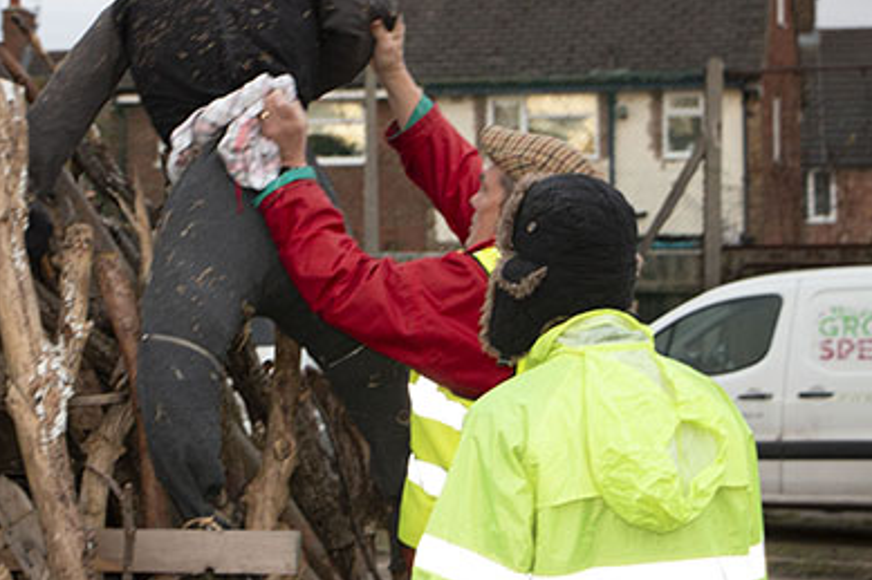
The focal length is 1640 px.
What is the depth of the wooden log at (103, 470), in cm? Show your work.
Edges: (123, 402), (87, 528)
Real size ≈ 31.6 cm
Size in the image = √((123 − 87)² + (528 − 402)²) = 131 px
Depth = focal length × real size / size in the image = 1640 × 31.6 / 131 = 395.6 cm
